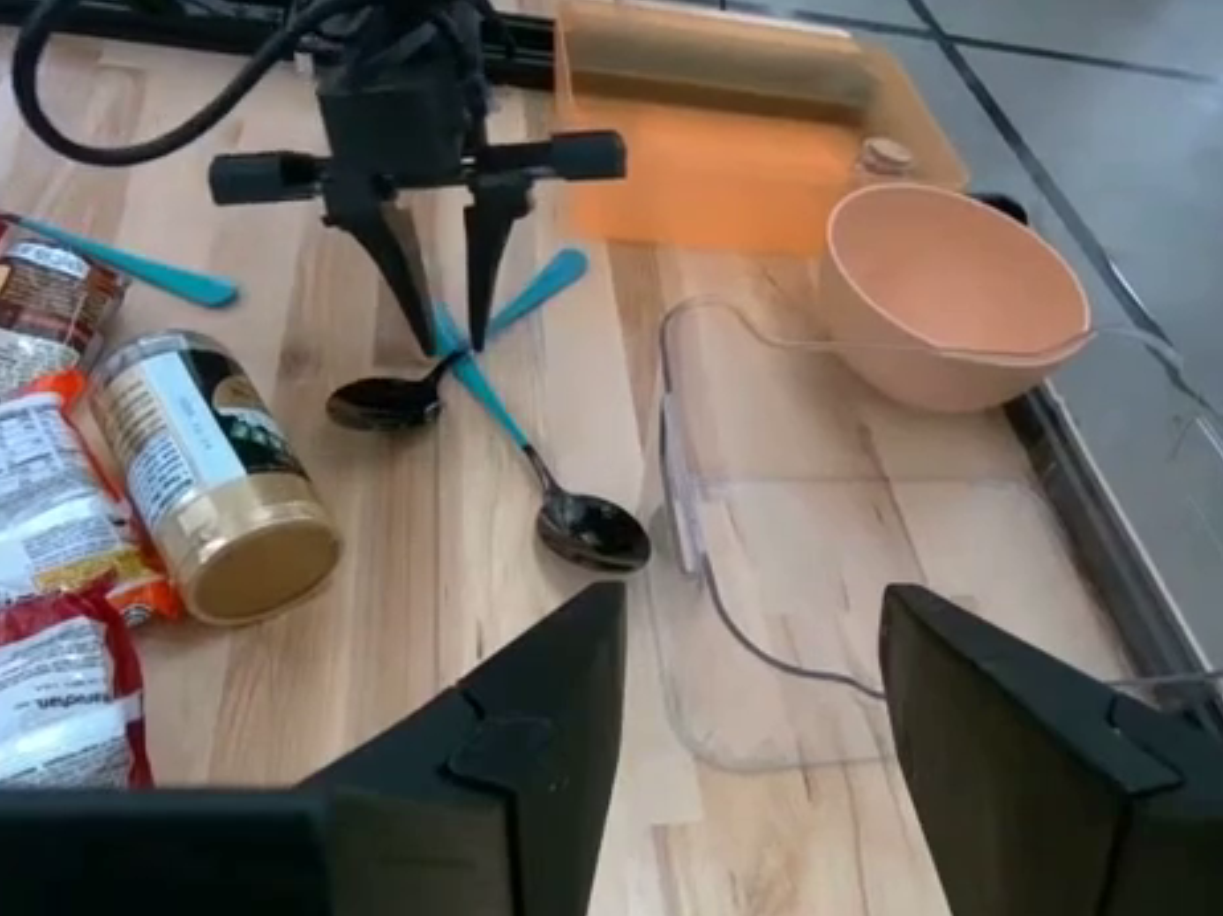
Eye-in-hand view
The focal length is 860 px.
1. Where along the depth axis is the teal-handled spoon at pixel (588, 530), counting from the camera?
about 37.2cm
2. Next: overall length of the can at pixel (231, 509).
about 12.2cm
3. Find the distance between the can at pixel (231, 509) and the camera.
about 30.1cm
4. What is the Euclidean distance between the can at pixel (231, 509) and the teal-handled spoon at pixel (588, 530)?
about 13.9cm
